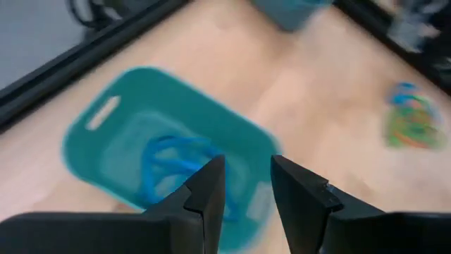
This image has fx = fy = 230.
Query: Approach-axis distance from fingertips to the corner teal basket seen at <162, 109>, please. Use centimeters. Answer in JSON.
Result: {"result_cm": 12.6}
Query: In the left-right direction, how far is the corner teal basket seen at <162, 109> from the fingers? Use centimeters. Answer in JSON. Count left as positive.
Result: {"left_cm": 7.6}
